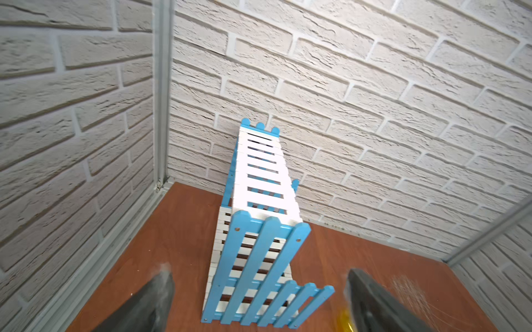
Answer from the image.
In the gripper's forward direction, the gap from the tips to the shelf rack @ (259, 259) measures 12.5 cm.
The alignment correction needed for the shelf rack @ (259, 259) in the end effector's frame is 0.3 cm left and 14.0 cm down.
